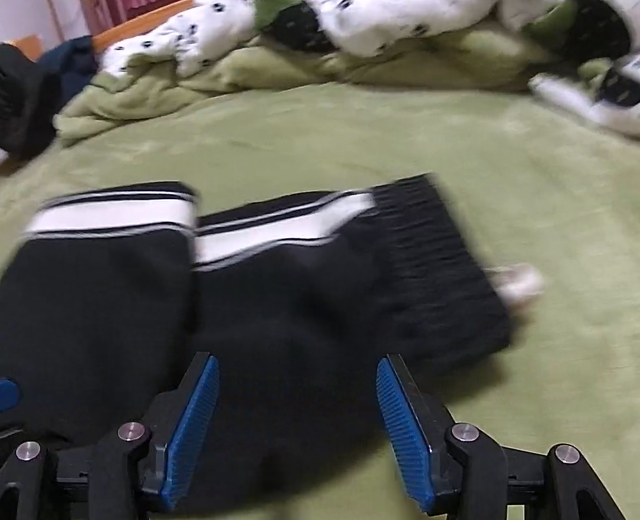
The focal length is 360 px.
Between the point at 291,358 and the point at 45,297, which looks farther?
the point at 45,297

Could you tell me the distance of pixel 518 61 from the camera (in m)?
0.483

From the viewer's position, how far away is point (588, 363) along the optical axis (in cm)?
17.6

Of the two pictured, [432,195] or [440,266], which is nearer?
[440,266]

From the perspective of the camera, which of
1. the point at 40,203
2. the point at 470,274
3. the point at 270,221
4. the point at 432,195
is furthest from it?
the point at 40,203

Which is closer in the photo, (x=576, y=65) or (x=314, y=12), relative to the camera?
(x=576, y=65)

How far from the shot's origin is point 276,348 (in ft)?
0.686

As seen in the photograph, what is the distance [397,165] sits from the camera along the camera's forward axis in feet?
1.258

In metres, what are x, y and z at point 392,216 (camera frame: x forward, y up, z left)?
(0.227, 0.028, -0.046)

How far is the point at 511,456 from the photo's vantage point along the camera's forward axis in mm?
71

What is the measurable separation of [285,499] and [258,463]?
0.98 inches

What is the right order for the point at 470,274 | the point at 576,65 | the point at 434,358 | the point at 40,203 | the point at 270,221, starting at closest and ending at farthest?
the point at 434,358
the point at 470,274
the point at 270,221
the point at 576,65
the point at 40,203

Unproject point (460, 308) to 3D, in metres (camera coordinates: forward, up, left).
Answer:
(0.173, -0.024, -0.071)

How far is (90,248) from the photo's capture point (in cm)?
26.0

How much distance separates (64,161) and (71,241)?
0.583 meters

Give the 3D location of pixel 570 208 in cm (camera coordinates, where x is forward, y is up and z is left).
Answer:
(28.7, 5.1, -24.1)

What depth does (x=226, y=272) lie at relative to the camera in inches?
9.91

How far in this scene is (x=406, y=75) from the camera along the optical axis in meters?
0.583

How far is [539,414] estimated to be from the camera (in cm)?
16.4

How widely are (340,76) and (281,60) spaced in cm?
12.4

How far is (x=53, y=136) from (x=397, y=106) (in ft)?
3.351

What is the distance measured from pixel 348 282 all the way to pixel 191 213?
16.1cm

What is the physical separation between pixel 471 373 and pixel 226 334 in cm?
15.1
